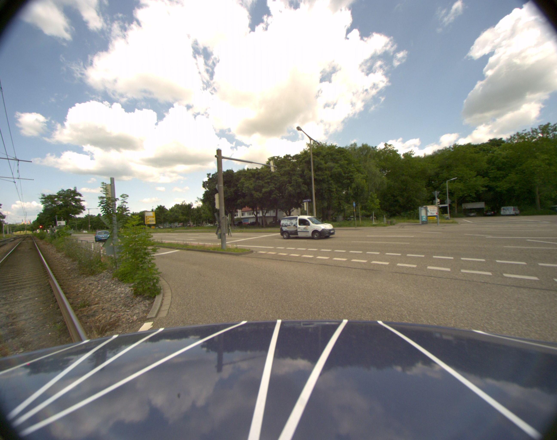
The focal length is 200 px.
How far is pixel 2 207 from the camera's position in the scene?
2352 inches

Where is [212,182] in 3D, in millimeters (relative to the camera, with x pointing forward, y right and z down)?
(40914, -13952, -8250)

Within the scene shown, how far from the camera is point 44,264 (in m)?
9.94

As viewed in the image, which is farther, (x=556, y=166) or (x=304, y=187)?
(x=556, y=166)

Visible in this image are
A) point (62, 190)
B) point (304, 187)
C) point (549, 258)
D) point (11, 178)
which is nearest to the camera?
point (549, 258)

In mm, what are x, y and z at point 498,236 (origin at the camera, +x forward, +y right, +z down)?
(10687, 11986, 756)

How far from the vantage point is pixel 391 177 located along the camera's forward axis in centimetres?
5224

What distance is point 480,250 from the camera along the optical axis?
759cm

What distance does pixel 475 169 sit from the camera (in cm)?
4540

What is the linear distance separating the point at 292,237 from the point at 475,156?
5331 centimetres

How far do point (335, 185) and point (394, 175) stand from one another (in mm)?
28253

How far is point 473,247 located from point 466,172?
4978 centimetres

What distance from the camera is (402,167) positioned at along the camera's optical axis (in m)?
50.8

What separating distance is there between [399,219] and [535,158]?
29074mm

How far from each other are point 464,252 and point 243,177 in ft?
121

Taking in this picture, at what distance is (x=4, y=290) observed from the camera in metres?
6.52

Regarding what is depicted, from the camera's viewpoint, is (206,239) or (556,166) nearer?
(206,239)

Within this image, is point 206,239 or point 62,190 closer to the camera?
point 206,239

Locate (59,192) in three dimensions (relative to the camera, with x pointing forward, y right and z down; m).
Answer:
(49.37, -55.45, -7.58)

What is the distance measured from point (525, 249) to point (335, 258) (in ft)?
23.1

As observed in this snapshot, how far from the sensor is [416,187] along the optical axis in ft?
129

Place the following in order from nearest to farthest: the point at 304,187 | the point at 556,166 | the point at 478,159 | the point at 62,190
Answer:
the point at 304,187 < the point at 556,166 < the point at 478,159 < the point at 62,190

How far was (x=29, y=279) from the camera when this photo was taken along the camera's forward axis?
25.7 feet
